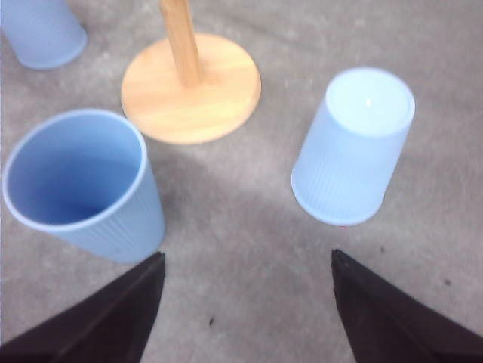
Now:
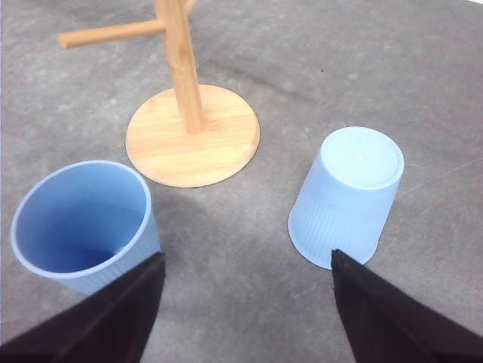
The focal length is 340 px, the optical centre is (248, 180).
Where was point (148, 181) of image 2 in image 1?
[145, 137]
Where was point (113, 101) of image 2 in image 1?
[106, 55]
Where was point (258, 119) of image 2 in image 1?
[259, 70]
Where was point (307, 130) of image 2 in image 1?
[311, 82]
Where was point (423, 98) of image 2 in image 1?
[435, 45]
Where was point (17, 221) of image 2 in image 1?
[8, 175]
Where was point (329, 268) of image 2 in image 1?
[333, 222]
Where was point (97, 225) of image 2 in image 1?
[94, 182]
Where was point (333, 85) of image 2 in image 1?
[339, 32]
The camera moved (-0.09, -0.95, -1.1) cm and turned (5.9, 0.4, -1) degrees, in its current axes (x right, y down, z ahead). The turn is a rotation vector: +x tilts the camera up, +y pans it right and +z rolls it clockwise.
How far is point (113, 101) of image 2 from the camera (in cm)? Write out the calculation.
Same point in image 1: (106, 55)
Lens distortion: small
Without the rotation = (106, 55) rotated by (-5.9, -0.4, 1) degrees = (110, 91)
Parallax in y = 91 - 101 = -10 px
Pixels from centre = 91 - 180 = -89 px
Depth = (focal length * move down - pixels from centre * move ahead) / parallax = (340 * (-0.95) - (-89) * (-1.1)) / (-10) = (-323 - 97.9) / (-10) = -420.9 / (-10) = 42.1 cm
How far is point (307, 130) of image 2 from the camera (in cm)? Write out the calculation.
Same point in image 1: (311, 82)
Lens distortion: small
Without the rotation = (311, 82) rotated by (-5.9, -0.4, 1) degrees = (308, 120)
Parallax in y = 120 - 130 = -10 px
Pixels from centre = 120 - 180 = -60 px
Depth = (focal length * move down - pixels from centre * move ahead) / parallax = (340 * (-0.95) - (-60) * (-1.1)) / (-10) = (-323 - 66) / (-10) = -389 / (-10) = 38.9 cm
